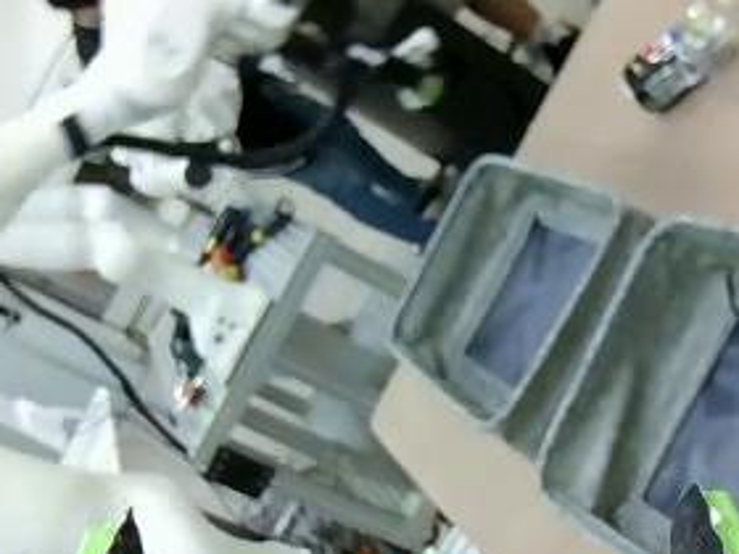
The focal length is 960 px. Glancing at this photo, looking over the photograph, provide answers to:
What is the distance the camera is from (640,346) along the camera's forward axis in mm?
686

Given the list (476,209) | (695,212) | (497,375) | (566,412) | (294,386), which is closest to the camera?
(566,412)

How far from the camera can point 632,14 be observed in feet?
3.370

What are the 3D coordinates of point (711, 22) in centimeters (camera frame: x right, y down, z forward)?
(31.1, -23.1, 82.4)

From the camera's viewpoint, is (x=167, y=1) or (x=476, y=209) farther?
(x=476, y=209)

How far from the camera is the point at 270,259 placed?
2.248m

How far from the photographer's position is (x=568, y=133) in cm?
103.0

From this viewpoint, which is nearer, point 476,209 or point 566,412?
point 566,412

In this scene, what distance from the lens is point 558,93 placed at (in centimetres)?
109.8

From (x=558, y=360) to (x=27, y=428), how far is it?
2.410 metres

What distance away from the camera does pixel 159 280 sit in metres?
2.126

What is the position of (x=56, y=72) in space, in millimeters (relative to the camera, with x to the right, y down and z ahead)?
(-2040, -1336, 6015)

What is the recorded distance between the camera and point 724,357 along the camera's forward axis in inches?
26.13

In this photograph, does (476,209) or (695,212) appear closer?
(695,212)

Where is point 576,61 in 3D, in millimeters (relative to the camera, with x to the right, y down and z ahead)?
(242, -251, 1098)

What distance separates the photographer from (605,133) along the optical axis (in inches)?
38.17

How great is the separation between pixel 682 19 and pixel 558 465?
51.1 centimetres

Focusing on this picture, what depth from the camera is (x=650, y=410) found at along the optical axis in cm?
68.4

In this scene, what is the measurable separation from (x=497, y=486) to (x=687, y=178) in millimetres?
319

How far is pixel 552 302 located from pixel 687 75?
24.8cm

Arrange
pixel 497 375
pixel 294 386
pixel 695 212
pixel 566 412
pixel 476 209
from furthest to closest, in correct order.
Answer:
1. pixel 294 386
2. pixel 476 209
3. pixel 497 375
4. pixel 695 212
5. pixel 566 412

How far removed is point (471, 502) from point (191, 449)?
54.14 inches

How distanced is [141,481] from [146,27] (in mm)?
430
